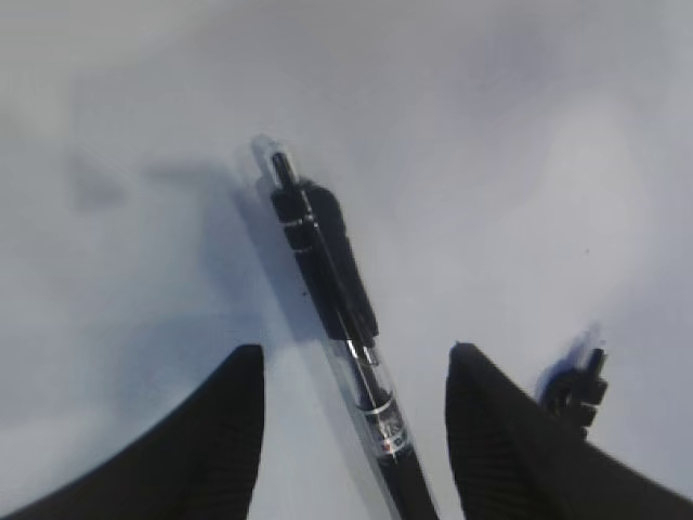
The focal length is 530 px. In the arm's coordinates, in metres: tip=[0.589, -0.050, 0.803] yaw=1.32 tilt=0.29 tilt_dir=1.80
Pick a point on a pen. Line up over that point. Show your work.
Pen: pixel (306, 208)
Where the gripper would land: (334, 341)
Offset right in the picture: about -0.007 m
Offset up in the picture: about 0.036 m
Picture right, in the arm's axes = (cos(yaw), sin(yaw)) = (cos(1.32), sin(1.32)) = (0.248, 0.969)
Picture up, in the arm's axes = (-sin(yaw), cos(yaw)) = (-0.969, 0.248)
Move = offset right * picture right + offset up * picture up = -0.007 * (0.248, 0.969) + 0.036 * (-0.969, 0.248) = (-0.037, 0.002) m
New position = tip + move = (0.589, -0.050) + (-0.037, 0.002) = (0.552, -0.048) m
Distance to move = sqrt((-0.037)^2 + 0.002^2) = 0.037 m
Lined up before moving (within 0.02 m)? 0.037 >= 0.02, so no
